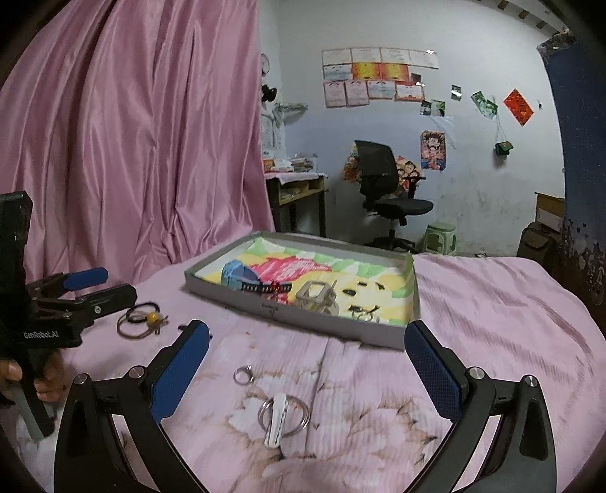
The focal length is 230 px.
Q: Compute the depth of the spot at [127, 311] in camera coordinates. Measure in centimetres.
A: 27 centimetres
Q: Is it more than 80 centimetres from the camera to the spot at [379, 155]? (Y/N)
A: Y
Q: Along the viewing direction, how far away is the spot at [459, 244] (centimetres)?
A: 190 centimetres
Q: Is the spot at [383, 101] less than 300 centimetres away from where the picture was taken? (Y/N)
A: Y
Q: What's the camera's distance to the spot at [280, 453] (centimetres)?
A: 13 centimetres
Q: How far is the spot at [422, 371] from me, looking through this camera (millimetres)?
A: 80 millimetres
